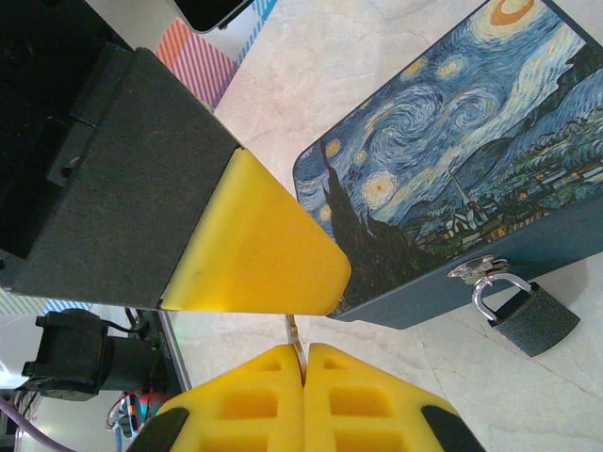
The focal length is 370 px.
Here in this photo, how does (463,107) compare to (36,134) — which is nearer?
(36,134)

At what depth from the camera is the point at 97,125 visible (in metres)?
0.078

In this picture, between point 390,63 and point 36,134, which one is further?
point 390,63

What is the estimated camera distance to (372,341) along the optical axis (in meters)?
0.271

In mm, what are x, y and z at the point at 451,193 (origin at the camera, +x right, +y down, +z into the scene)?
(75, -16, 179)

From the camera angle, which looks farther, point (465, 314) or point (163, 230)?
point (465, 314)

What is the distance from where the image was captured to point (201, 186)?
72mm

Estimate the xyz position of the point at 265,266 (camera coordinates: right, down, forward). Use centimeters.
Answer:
(-0.7, 0.8, 7.6)

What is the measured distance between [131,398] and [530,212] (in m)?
0.492

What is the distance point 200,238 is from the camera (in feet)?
0.230

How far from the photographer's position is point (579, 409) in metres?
0.178

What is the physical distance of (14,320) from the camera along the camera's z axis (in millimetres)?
370

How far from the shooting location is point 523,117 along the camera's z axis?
166mm

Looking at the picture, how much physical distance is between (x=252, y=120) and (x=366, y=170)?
0.324 metres

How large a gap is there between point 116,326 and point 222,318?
16.7 centimetres

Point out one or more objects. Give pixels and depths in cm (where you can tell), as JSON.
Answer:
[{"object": "key", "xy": [294, 331]}, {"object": "blue-and-yellow swirl-painted tin", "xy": [452, 160], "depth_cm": 18.4}, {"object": "dark grey padlock", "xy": [536, 321], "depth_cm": 18.3}]

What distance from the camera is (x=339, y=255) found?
86 millimetres

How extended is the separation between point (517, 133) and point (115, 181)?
167 millimetres
